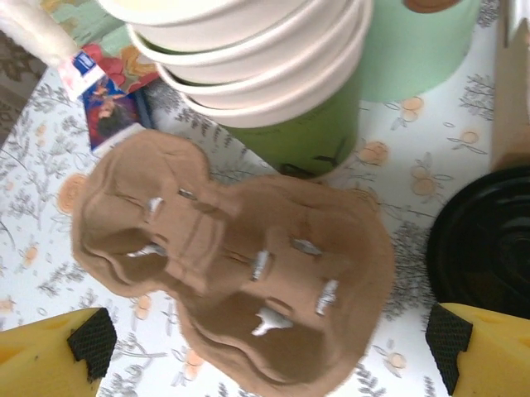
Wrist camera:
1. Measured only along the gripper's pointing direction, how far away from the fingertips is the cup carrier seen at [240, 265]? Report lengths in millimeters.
96 mm
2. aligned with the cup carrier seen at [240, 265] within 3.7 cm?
No
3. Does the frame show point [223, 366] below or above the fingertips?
Below
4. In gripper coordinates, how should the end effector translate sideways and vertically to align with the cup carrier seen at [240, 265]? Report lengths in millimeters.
17 mm left and 52 mm down
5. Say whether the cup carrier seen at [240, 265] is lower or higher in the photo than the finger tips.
Higher
